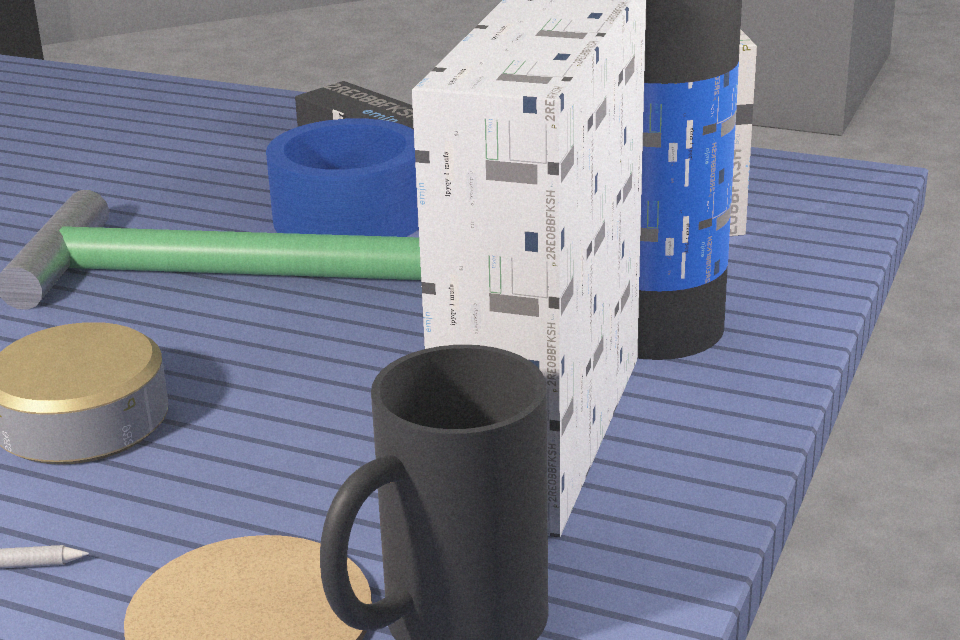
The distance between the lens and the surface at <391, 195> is 914 mm.
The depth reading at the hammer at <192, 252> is 880 mm.
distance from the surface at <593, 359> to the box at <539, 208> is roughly 116 mm
